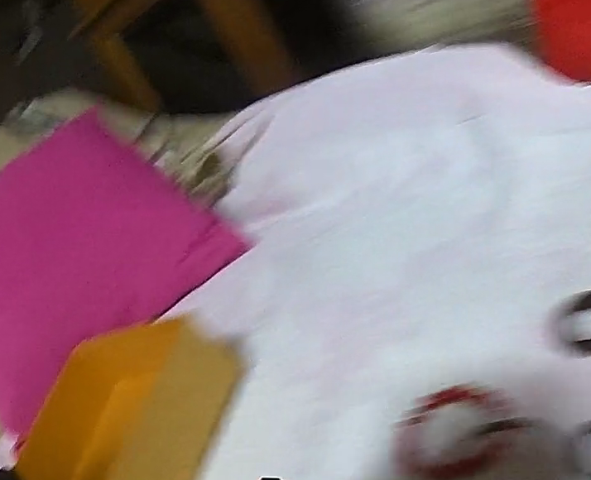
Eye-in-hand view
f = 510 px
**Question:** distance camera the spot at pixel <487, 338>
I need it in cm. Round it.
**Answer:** The depth is 28 centimeters.

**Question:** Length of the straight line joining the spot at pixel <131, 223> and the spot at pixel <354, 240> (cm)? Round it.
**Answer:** Close to 29 centimeters.

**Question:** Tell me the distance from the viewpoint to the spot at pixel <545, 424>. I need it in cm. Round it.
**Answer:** Roughly 21 centimeters from the viewpoint.

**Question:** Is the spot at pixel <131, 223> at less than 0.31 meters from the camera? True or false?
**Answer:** false

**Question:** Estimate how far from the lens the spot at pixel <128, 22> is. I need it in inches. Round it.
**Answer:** Depth: 39 inches.

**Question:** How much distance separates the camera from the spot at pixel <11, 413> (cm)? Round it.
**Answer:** It's 51 centimeters away.

